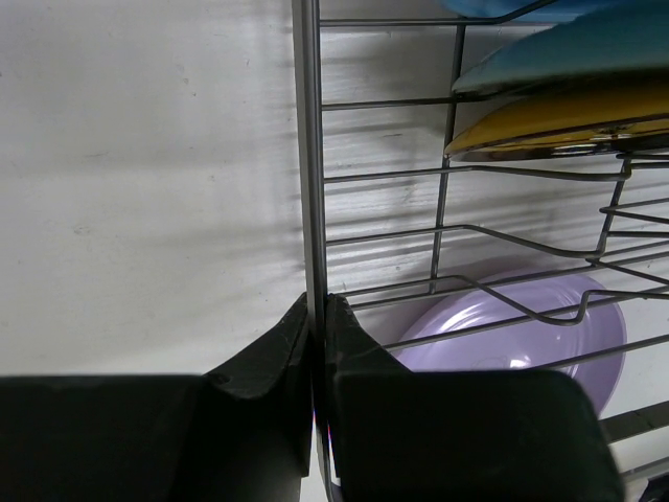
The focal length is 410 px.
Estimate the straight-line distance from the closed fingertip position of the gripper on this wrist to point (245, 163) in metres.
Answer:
0.076

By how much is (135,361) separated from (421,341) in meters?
0.160

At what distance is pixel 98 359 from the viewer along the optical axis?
0.213 m

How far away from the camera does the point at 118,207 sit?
0.178 metres

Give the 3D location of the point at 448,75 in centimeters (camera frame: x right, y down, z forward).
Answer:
(5.1, -8.3, 18.7)

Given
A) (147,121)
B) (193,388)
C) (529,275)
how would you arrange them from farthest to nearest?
(529,275), (147,121), (193,388)

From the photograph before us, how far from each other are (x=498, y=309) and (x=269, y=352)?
8.22 inches

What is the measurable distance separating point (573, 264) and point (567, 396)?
0.912ft

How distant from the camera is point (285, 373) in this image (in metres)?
0.077

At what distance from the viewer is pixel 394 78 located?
183 mm

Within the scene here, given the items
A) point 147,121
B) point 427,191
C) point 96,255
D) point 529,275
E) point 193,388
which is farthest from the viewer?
point 529,275

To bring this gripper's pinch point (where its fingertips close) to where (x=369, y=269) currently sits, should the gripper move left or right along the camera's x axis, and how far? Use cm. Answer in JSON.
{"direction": "right", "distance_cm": 2.4}

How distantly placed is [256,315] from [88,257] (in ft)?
0.283

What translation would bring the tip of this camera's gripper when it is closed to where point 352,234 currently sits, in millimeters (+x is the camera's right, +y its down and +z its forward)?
(14, -28, 68)

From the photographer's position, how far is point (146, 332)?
8.37 inches

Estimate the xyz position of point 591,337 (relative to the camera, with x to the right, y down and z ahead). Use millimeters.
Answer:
(185, 59, 295)

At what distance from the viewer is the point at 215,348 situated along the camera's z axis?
22.9 centimetres

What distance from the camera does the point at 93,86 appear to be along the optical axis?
15.4 cm

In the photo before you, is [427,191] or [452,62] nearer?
[452,62]

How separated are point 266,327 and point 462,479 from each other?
211mm

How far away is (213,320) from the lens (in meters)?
0.220

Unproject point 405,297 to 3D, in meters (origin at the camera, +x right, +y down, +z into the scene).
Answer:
(0.040, 0.024, 0.243)

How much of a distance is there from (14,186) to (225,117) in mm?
89

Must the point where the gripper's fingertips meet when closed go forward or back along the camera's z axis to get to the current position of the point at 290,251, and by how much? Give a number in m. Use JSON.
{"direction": "forward", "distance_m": 0.063}

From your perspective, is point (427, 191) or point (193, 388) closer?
point (193, 388)

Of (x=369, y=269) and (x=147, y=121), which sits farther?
(x=369, y=269)

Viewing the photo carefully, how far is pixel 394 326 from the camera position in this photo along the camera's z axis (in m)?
0.255
